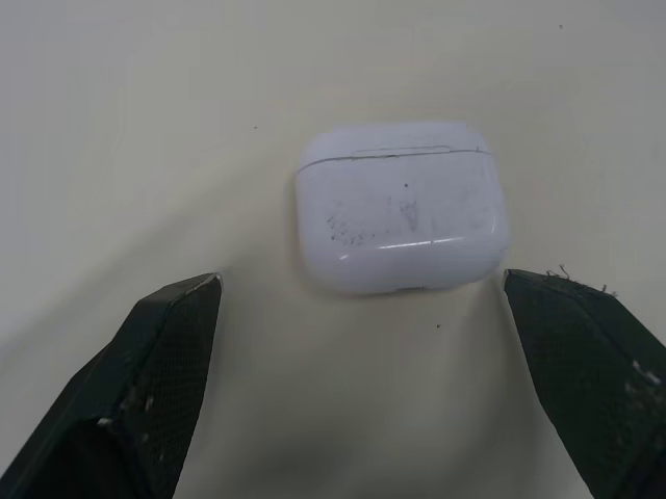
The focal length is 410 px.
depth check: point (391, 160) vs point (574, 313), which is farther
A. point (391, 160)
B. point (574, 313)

A

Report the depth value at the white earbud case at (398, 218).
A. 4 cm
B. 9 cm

B

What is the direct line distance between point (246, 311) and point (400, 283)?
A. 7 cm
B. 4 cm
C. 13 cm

B

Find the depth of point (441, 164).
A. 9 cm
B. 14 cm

A

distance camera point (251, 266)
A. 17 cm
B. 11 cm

B

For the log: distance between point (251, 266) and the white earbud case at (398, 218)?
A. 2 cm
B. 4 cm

B

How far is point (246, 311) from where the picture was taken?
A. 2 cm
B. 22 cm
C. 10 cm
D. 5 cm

C

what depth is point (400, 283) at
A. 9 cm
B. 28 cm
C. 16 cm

A

